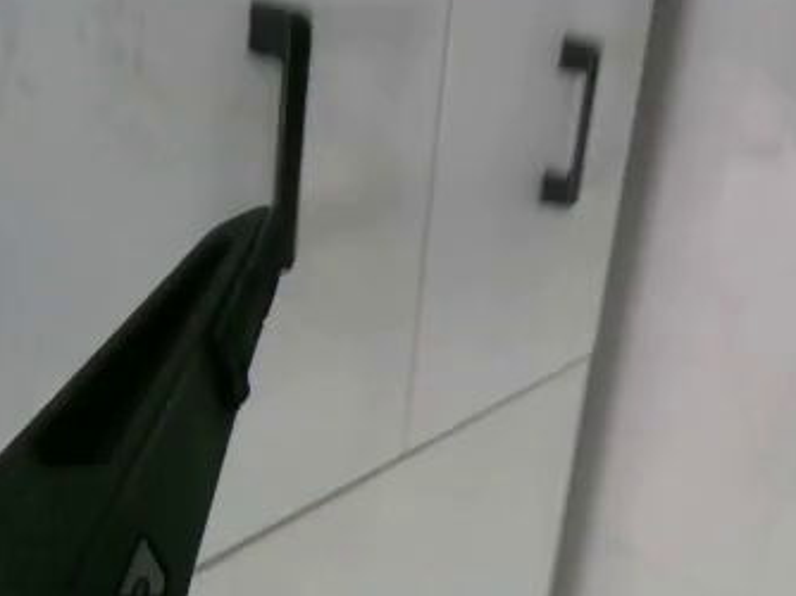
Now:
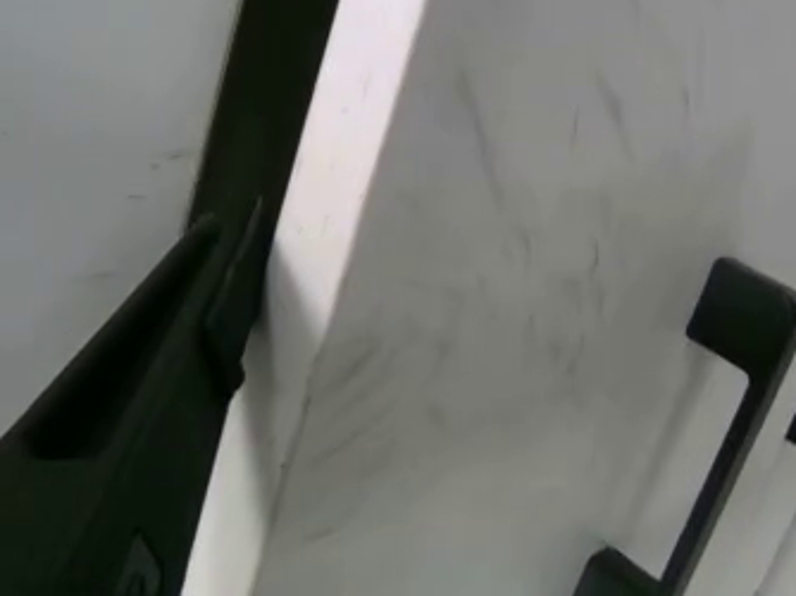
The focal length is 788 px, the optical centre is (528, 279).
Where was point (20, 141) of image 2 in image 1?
out of view
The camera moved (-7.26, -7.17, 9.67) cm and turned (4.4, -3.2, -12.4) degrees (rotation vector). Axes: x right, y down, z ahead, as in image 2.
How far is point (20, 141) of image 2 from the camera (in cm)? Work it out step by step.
Match in image 1: out of view, so can't triangulate
Estimated depth: about 11.4 cm
